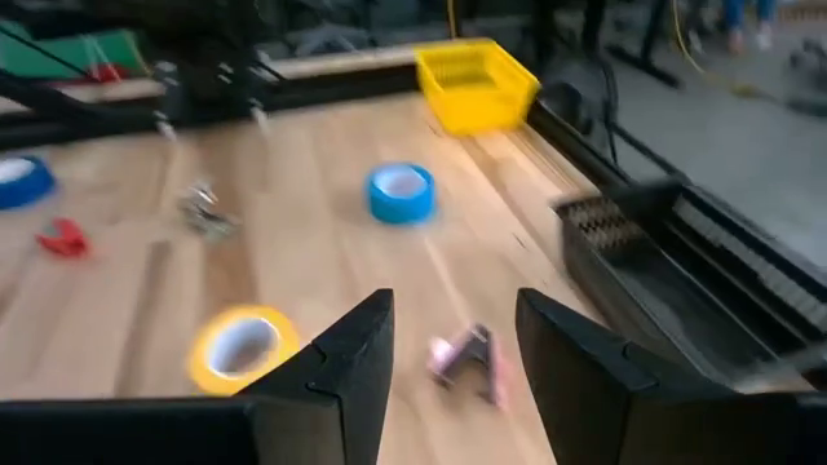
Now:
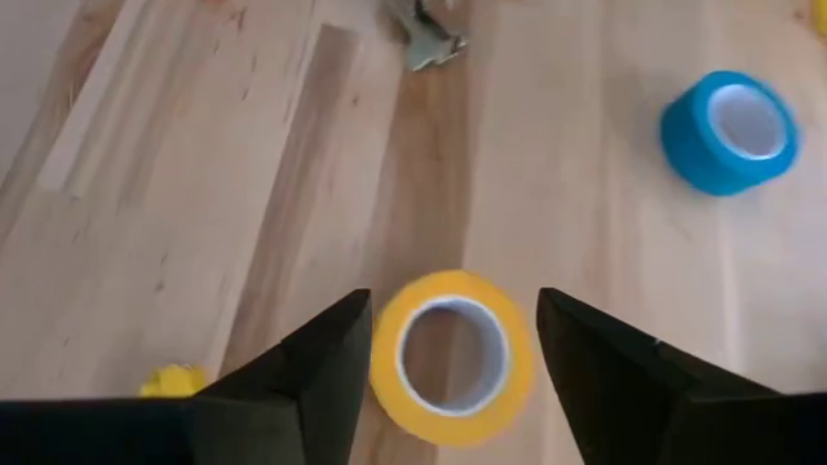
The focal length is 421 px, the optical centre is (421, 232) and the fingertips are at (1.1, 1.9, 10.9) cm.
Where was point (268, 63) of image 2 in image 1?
[118, 276]
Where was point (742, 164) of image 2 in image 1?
[406, 200]
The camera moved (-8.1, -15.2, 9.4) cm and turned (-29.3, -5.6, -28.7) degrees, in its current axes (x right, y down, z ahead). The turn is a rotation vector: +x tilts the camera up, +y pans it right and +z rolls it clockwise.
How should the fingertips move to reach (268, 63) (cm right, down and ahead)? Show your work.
Same point in image 1: (118, 276)
Lens distortion: small
Corrected for the turn = (118, 276) rotated by (29.3, 5.6, 28.7) degrees = (204, -102)
Disparity in y = -102 - 63 = -165 px
Pixels from centre = -102 - 232 = -334 px
Depth = (focal length * move down - pixels from centre * move ahead) / disparity = (421 * (-15.2) - (-334) * 9.4) / (-165) = (-6399.2 - (-3139.6)) / (-165) = -3259.6 / (-165) = 19.8 cm
Right of the camera = (x - centre x) * depth / focal length = (268 - 421) * 19.8 / 421 = -7.2 cm
Down from the camera = (y - centre y) * depth / focal length = (63 - 232) * 19.8 / 421 = -7.9 cm
From the fingertips = (right, down, depth) - fingertips = (-7.2, -7.9, 19.8) - (1.1, 1.9, 10.9) = (-8.3, -9.8, 8.9) cm
Is that point where the fingertips would close? no
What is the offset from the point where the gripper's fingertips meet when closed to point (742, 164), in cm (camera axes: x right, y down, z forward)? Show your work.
Same point in image 1: (406, 200)
Lens distortion: small
Corrected for the turn = (406, 200) rotated by (29.3, 5.6, 28.7) degrees = (529, -31)
Disparity in x = 529 - 742 = -213 px
Pixels from centre = 529 - 421 = 108 px
Depth = (focal length * move right - pixels from centre * move ahead) / disparity = (421 * (-8.1) - 108 * 9.4) / (-213) = (-3410.1 - 1015.2) / (-213) = -4425.3 / (-213) = 20.8 cm
Right of the camera ~ 16.1 cm
Down from the camera ~ -3.4 cm
From the fingertips = (right, down, depth) - fingertips = (16.1, -3.4, 20.8) - (1.1, 1.9, 10.9) = (15.0, -5.3, 9.9) cm
Is that point where the fingertips would close? no
